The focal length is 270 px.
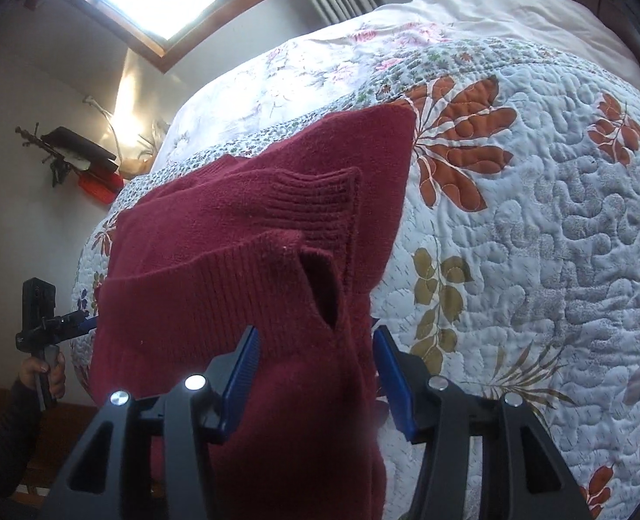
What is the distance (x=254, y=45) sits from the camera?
1.37 m

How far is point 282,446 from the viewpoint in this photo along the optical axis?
11.5cm

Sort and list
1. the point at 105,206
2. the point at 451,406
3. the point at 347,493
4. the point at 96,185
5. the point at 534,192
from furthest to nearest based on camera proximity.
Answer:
1. the point at 105,206
2. the point at 96,185
3. the point at 534,192
4. the point at 347,493
5. the point at 451,406

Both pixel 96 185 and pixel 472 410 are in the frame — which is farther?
pixel 96 185

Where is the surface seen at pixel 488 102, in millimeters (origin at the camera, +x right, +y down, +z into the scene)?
(150, -140, 173)

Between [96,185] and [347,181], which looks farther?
[96,185]

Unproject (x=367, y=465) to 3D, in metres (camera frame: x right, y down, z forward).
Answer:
(0.026, 0.111, 0.112)

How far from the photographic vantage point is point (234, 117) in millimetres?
830

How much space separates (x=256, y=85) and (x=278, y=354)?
1017 mm

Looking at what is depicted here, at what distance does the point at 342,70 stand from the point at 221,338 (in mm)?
752

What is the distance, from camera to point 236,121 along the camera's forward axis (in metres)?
0.80

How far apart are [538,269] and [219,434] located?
0.22 meters

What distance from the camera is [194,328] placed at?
6.57 inches

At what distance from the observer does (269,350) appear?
13.9 centimetres

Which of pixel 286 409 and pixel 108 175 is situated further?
pixel 108 175

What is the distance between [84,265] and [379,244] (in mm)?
655

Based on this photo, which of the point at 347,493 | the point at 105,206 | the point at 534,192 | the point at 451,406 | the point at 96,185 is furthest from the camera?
the point at 105,206

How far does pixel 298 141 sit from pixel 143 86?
103.39 inches

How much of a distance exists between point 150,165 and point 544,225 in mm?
3012

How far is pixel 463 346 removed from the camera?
6.95 inches

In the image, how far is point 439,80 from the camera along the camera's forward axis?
0.654ft

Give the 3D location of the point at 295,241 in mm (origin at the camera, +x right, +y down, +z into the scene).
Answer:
(-13, -10, 145)

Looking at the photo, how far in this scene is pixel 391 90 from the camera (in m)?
0.24
